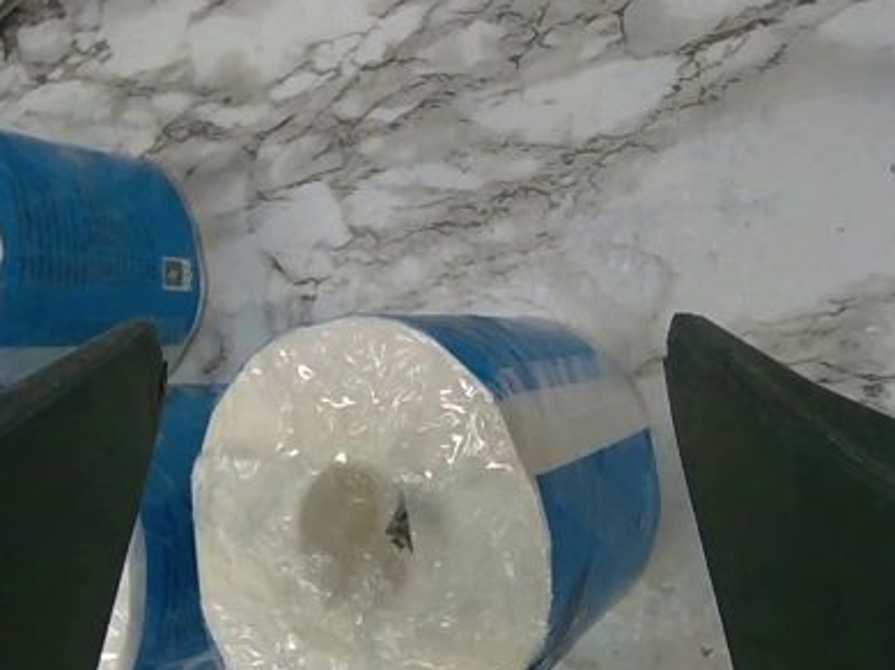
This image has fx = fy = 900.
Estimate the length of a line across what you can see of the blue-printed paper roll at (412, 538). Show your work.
True size ~ 13.7 cm
Edge pixels: (198, 538), (652, 538)
Size in pixels = 652 - 198 = 454 px
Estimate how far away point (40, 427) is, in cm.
10.4
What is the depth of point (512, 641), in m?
0.206
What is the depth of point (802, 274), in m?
0.284
